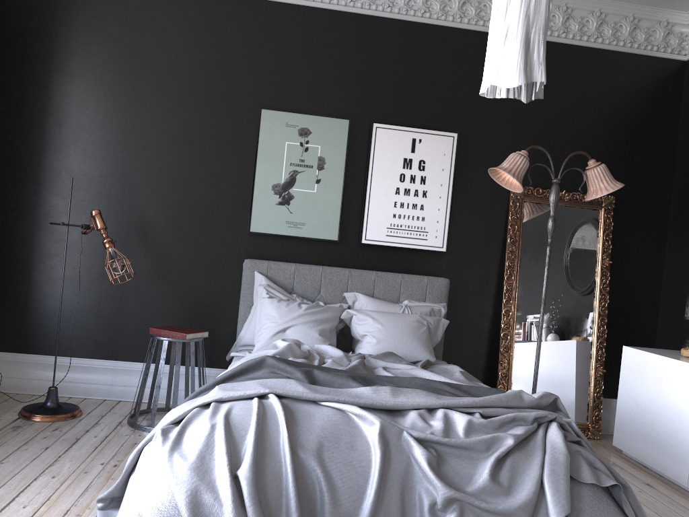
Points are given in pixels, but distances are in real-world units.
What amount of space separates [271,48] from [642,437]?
438 centimetres

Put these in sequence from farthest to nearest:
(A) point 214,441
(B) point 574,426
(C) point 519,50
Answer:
1. (B) point 574,426
2. (A) point 214,441
3. (C) point 519,50

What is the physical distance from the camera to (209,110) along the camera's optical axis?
5.09 metres

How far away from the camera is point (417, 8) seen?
521 centimetres

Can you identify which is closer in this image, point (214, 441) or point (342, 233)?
point (214, 441)

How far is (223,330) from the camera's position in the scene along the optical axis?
5.15 meters

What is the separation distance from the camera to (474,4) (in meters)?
5.26

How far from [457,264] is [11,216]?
3.81 meters

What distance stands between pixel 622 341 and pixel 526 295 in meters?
1.08

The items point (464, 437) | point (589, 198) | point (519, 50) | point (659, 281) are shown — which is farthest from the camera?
point (659, 281)

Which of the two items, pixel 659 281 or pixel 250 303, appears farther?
pixel 659 281

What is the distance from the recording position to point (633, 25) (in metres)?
5.41

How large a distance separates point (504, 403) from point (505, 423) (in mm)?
207

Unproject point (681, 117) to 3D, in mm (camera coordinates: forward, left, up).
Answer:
(5536, -3131, 1419)

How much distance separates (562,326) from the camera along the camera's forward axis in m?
5.35

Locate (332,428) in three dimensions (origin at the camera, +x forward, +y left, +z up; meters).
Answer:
(2.64, 0.06, -0.70)

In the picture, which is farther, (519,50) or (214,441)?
(214,441)

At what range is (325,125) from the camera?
5153 millimetres

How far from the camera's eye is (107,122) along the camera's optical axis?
5006 mm

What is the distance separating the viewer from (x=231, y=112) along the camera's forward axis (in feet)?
16.8

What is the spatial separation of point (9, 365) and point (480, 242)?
4163mm

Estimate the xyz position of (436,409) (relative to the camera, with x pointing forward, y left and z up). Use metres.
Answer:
(2.91, -0.45, -0.68)

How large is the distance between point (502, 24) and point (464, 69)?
3.97 m
